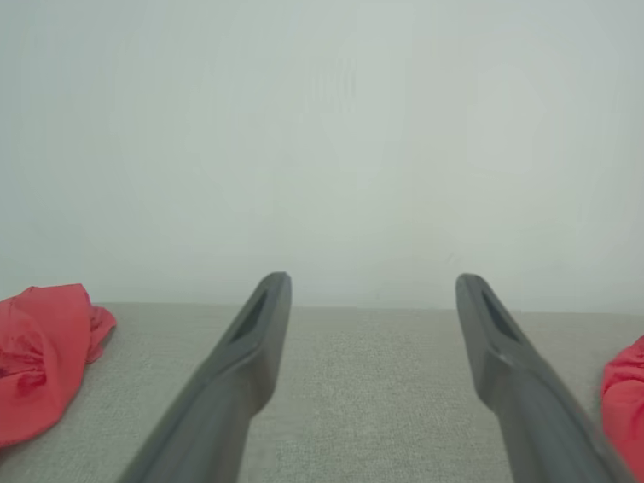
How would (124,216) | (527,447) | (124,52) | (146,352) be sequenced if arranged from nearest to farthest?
(527,447)
(146,352)
(124,52)
(124,216)

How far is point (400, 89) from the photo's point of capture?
0.541 m

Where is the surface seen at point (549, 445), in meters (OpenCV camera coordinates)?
(0.034, 0.031, 0.060)

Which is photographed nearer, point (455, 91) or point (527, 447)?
point (527, 447)

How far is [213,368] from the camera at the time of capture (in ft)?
0.268

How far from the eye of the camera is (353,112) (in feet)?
1.806

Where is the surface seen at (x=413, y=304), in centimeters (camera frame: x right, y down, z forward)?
(14.6, 9.9, 65.6)

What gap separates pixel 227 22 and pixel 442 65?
272 millimetres

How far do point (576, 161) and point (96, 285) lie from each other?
0.719 metres

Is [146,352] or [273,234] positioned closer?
[146,352]

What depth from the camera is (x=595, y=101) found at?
55.0 cm

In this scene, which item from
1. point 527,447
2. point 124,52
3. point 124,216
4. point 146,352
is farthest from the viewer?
point 124,216

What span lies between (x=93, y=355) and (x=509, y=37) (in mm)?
588

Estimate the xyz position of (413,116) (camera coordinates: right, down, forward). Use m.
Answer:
(0.123, -0.168, 0.554)

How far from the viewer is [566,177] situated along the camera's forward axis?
1.926ft

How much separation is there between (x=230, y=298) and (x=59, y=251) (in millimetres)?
243

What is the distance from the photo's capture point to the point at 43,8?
50.5 centimetres

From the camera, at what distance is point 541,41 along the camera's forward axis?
1.717 ft

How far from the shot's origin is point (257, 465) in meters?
0.266

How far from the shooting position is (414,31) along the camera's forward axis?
0.518 m

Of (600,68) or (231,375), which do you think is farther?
(600,68)

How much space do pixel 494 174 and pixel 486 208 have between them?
2.01 inches

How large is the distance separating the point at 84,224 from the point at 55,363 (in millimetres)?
322
